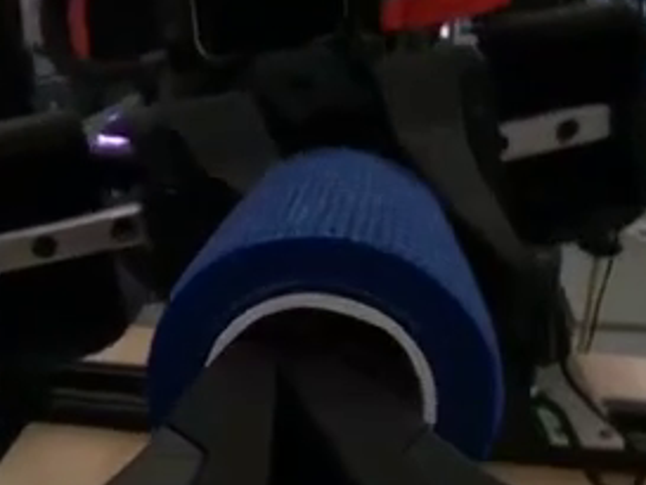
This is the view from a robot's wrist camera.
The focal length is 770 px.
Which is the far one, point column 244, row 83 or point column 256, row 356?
Point column 244, row 83.

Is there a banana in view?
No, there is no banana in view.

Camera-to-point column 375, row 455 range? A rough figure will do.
7cm.

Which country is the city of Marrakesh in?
Morocco

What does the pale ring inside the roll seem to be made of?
It looks like cardboard or plastic.

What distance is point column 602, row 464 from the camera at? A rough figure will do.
59cm.

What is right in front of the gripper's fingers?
A blue roll

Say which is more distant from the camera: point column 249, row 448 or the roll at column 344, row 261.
The roll at column 344, row 261.

